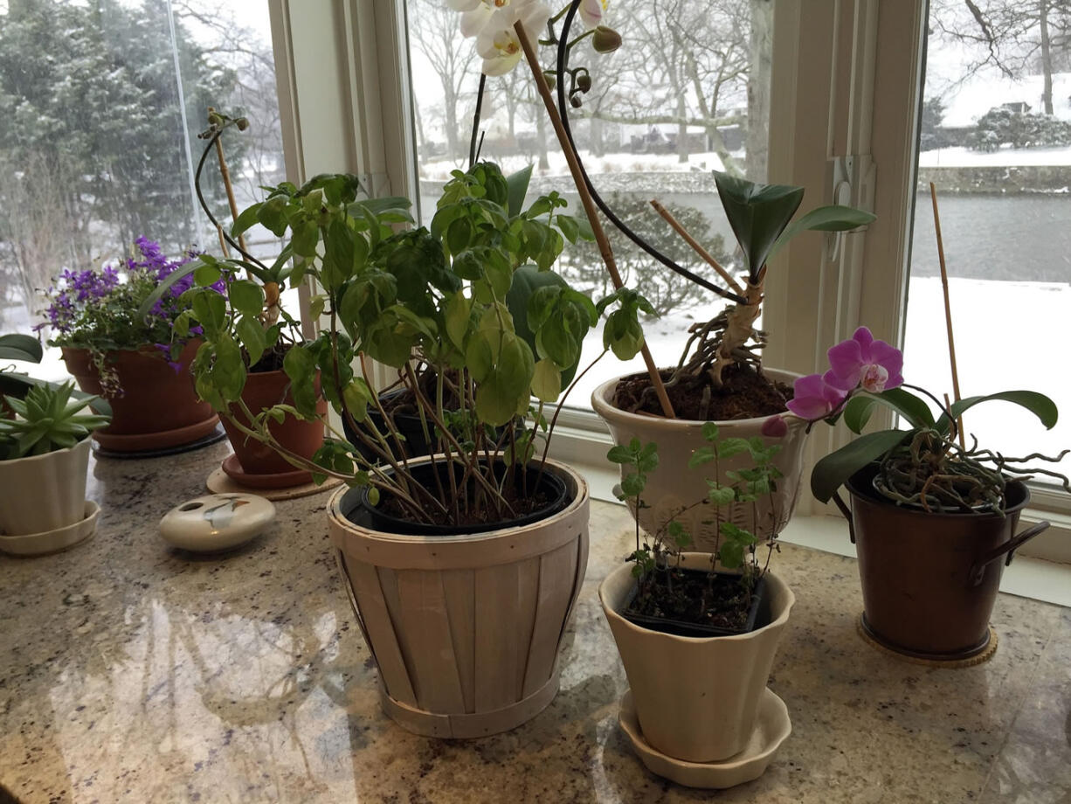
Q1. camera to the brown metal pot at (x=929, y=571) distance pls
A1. Approximately 40.2 inches.

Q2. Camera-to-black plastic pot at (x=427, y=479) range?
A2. Approximately 43.2 inches.

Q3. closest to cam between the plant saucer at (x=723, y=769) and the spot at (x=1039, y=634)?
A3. The plant saucer at (x=723, y=769).

